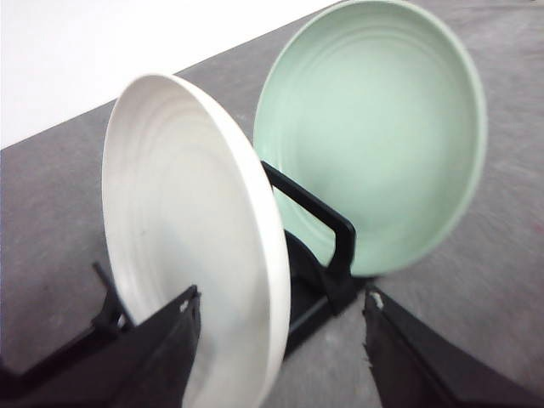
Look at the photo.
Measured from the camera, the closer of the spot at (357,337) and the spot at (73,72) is the spot at (357,337).
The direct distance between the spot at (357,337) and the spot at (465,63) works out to 20 centimeters.
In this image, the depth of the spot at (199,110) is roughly 22 centimeters.
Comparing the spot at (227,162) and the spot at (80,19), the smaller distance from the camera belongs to the spot at (227,162).
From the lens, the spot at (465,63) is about 23 centimeters away.
